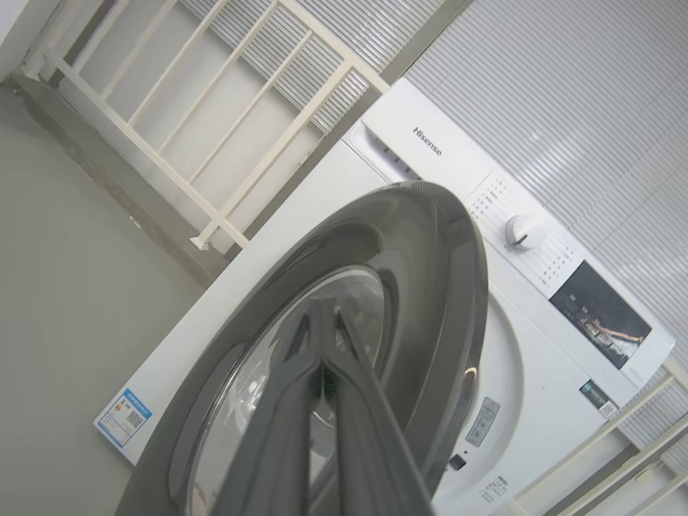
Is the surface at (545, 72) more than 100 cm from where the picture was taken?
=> yes
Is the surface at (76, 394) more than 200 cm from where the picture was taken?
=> no
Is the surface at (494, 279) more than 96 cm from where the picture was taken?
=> no
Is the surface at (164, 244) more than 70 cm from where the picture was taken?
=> yes
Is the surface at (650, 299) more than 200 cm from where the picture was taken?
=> no
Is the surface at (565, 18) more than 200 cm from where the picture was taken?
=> no
